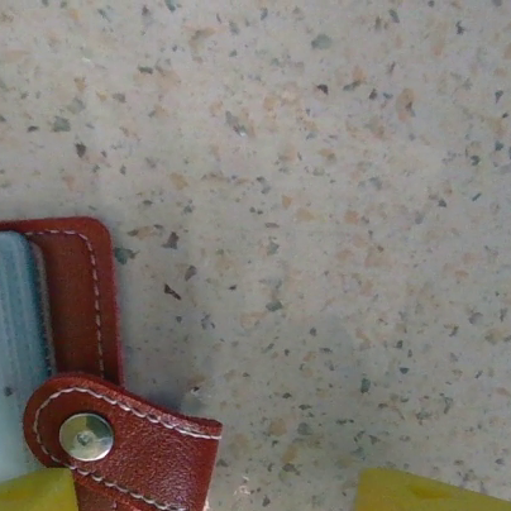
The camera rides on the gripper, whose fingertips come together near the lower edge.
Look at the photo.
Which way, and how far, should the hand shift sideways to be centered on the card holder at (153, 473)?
Left 1.2 centimetres
